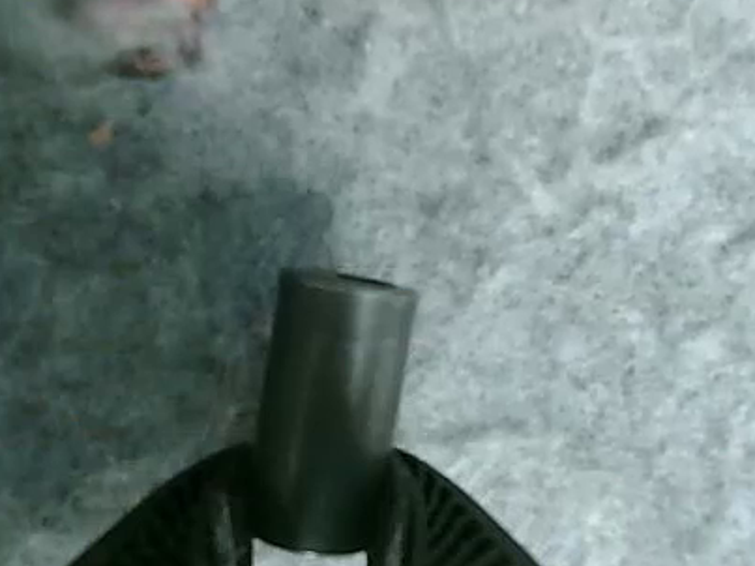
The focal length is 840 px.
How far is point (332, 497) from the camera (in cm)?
11.3
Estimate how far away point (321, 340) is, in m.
0.11
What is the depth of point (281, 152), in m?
0.14
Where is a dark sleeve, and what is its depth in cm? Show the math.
Pixel: (334, 388)
Endpoints: (305, 550), (350, 277)
Size in pixels = sqrt((350 - 305)**2 + (550 - 277)**2) = 277 px
True size ~ 3.7 cm
Distance from the camera = focal length * true size / size in pixels = 840 * 3.7 / 277 = 11.2 cm
